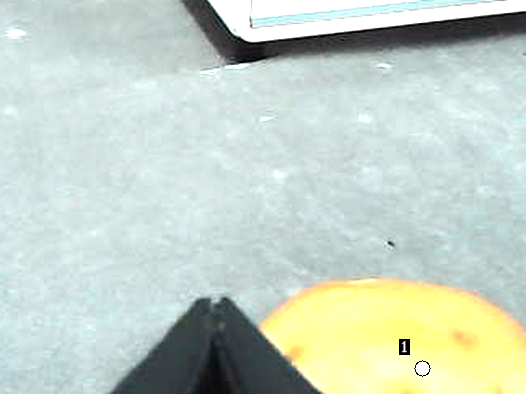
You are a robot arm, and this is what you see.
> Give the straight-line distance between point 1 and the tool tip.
About 8.9 cm.
